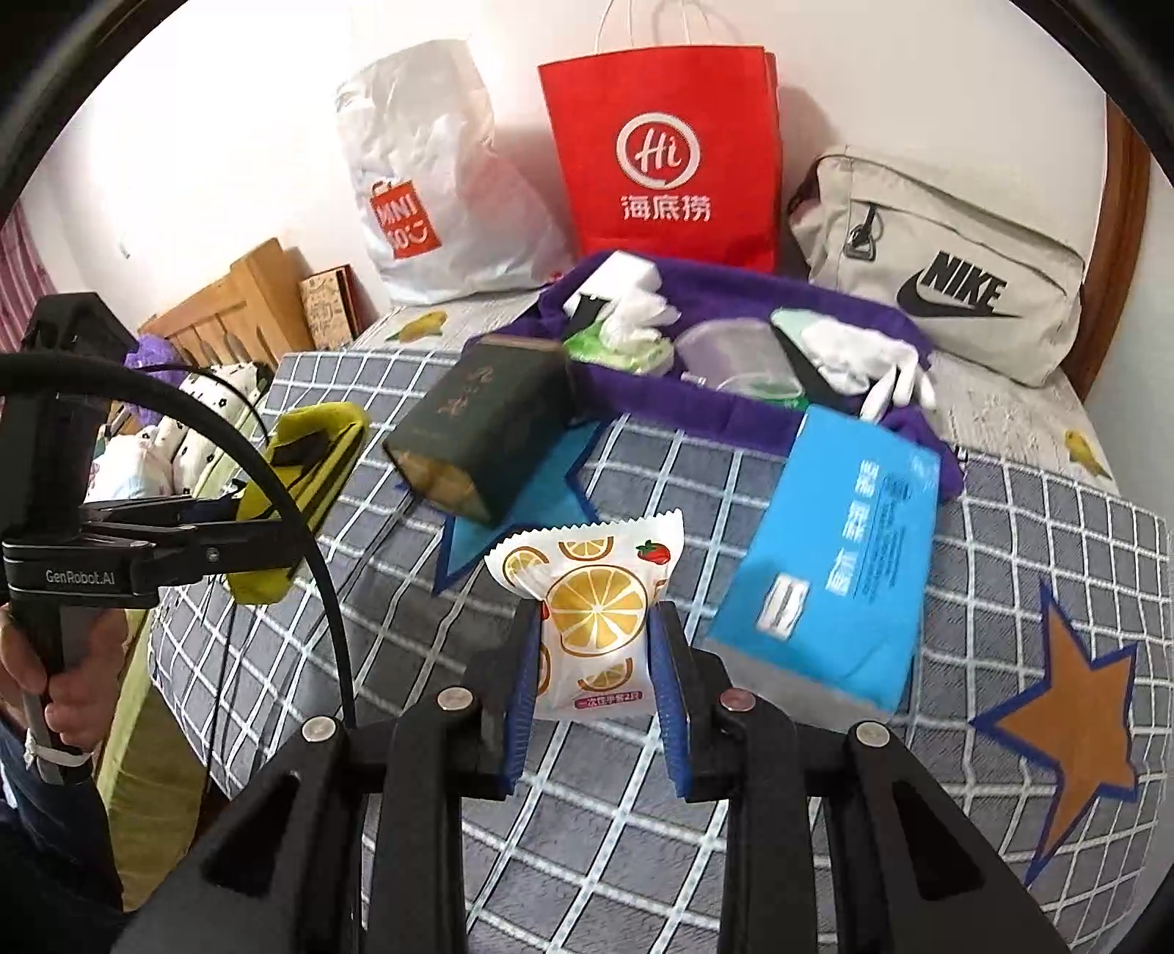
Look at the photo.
### camera frame: the location of the white snack packet near (595, 610) relative to the white Miniso bag near (434, 184), as left/right, up/down, forward/back distances? In cm, please. Use signs: + is left and down and forward.
-17, +36, -24

### Does the blue tissue pack need moving right or left to be centred horizontally in the frame?
left

### Going from the white Miniso bag near (434, 184) to the red paper bag near (661, 147), what are the camera-frame left/right, up/down and forward/back distances? In cm, please. Count left and down and forward as positive.
-23, -2, -2

### The red paper bag near (661, 147) is fixed in place; which horizontal direction should the beige Nike bag near (947, 265) be shifted to reach it?
left

